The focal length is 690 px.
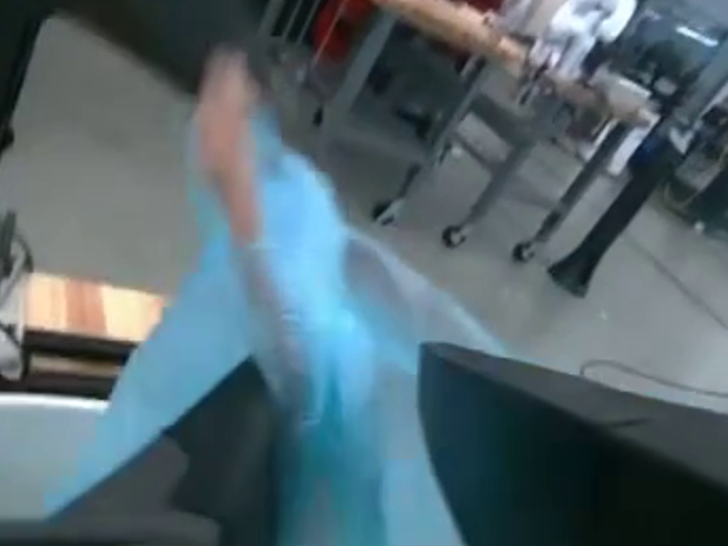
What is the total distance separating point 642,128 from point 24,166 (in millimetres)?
3094

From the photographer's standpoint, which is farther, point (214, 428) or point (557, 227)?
point (557, 227)

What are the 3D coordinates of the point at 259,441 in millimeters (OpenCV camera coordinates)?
(-12, 20, 79)

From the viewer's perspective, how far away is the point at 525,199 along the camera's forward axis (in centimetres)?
378.7

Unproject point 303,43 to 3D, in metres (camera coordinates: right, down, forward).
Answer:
(-0.399, -1.487, 4.371)

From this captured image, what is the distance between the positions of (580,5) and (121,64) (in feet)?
7.53

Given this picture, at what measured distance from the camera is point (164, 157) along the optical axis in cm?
292.9

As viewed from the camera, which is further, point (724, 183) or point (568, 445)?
point (724, 183)

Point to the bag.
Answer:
(303,269)

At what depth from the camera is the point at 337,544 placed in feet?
0.33

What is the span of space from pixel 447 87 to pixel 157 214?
5.991 feet

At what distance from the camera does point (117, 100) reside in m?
3.13

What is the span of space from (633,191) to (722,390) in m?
1.14

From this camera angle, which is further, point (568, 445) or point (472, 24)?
point (472, 24)

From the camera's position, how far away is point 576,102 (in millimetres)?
3436

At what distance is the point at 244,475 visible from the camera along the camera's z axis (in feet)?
0.23

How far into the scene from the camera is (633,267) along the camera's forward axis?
189.96 inches

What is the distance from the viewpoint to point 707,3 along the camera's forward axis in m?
5.51
